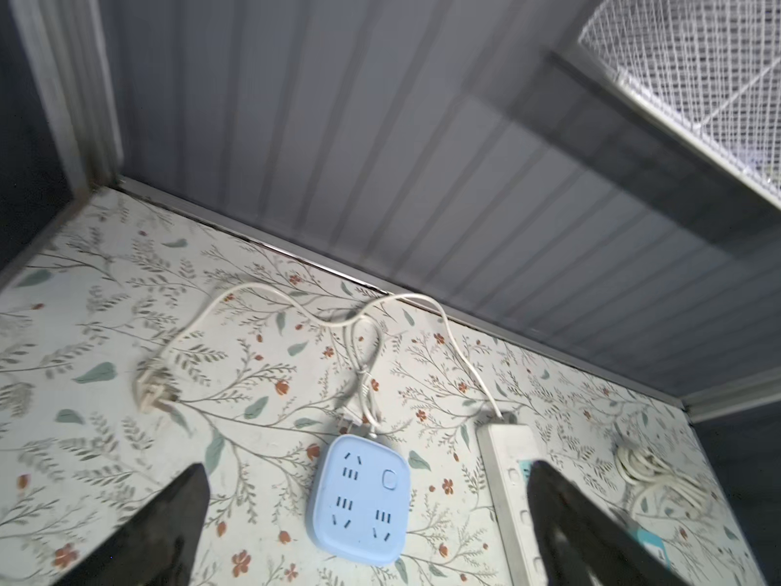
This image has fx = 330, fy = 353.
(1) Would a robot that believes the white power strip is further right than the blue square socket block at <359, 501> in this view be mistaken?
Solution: no
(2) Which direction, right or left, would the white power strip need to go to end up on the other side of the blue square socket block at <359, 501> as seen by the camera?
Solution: left
